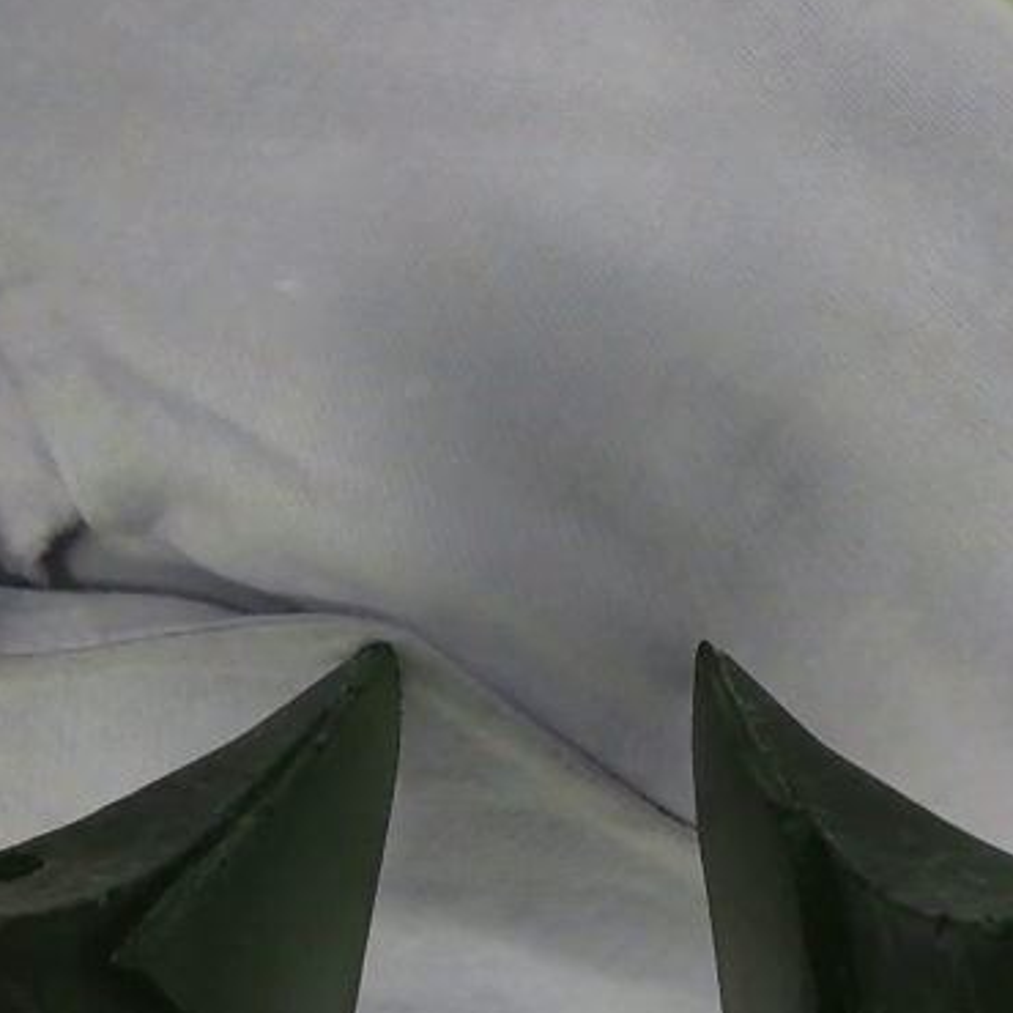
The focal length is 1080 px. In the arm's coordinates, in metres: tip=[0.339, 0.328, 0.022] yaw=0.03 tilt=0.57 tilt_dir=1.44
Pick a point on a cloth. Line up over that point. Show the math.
Cloth: pixel (214, 291)
Going straight down, the gripper lands at: (541, 672)
Error right in the image ≈ -0.038 m
Error up in the image ≈ 0.053 m
Image right, in the arm's axes = (cos(yaw), sin(yaw)) = (cos(0.03), sin(0.03)) = (1.000, 0.030)
Image up, in the arm's axes = (-sin(yaw), cos(yaw)) = (-0.030, 1.000)
Move = error right · image right + error up · image up = -0.038 · (1.000, 0.030) + 0.053 · (-0.030, 1.000) = (-0.040, 0.052) m
Goal = tip + move = (0.339, 0.328) + (-0.040, 0.052) = (0.299, 0.380) m
Distance to move = √((-0.040)² + 0.052²) = 0.066 m
Lined up before moving (within 0.02 m)? 0.066 ≥ 0.02, so no
